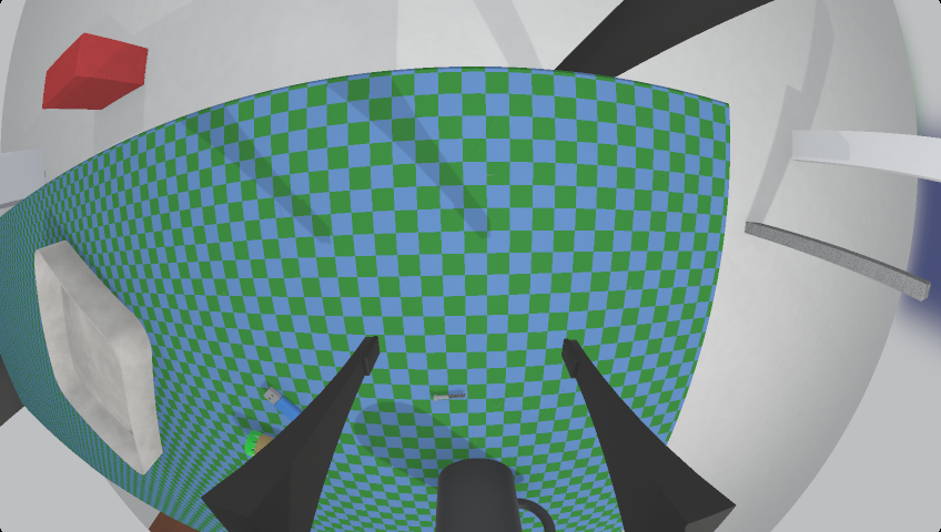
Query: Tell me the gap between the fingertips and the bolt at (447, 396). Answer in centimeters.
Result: About 8.8cm.
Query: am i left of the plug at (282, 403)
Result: No.
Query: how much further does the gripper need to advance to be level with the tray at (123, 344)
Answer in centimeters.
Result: Approx. 1.0cm.
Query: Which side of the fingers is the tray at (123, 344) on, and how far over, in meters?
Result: My estimate is 0.320m left.
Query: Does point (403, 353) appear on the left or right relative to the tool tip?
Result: Should be left.
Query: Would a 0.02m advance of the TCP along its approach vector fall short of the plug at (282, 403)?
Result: Yes.
